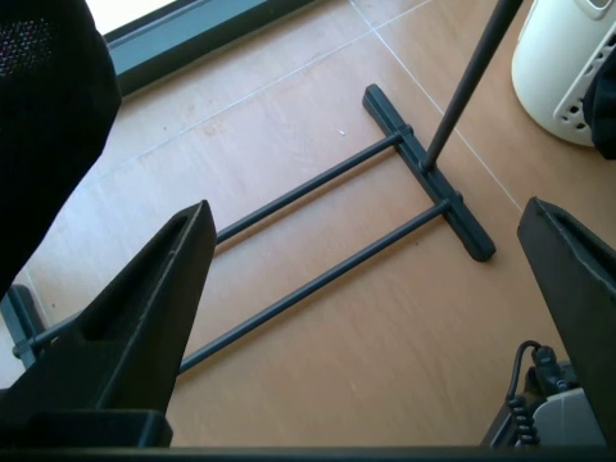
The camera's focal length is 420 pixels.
From the camera, how far is the point at (297, 286)? Tell me briefly.
Answer:
It's 29.5 inches away.
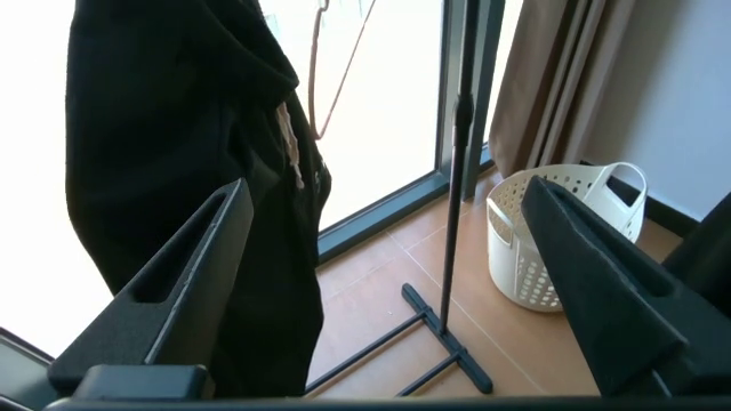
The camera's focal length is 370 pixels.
From the camera, how far is the point at (539, 354)? Tell me briefly.
Answer:
It's 44.2 inches away.
